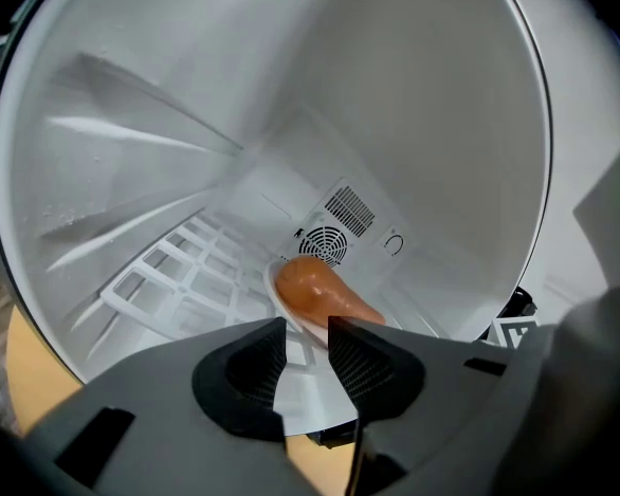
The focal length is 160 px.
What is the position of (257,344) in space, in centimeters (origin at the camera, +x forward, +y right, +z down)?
(6.7, -2.4, 4.5)

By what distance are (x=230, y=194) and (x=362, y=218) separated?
0.205m

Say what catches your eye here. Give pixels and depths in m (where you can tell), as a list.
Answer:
- wire shelf (180,277)
- round fan vent (322,248): 0.252 m
- orange sausage (324,293)
- white plate (269,279)

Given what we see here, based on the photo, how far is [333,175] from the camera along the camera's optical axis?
213 mm

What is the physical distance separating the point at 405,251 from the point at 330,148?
25.6cm

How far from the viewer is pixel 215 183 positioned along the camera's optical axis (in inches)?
6.02

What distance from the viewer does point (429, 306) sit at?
23.7 cm

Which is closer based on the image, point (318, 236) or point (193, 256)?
point (193, 256)

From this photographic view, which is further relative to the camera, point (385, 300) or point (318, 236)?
point (385, 300)

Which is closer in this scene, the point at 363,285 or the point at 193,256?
the point at 193,256

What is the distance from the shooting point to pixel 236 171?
0.584 ft

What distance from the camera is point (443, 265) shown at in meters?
0.246

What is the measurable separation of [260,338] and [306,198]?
0.190 m

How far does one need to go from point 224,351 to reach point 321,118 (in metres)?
0.246

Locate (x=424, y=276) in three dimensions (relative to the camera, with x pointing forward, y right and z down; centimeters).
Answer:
(26.9, 22.1, 5.7)

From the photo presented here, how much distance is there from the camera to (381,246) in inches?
11.47

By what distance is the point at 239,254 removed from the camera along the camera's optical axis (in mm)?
173

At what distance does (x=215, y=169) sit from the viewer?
124 mm
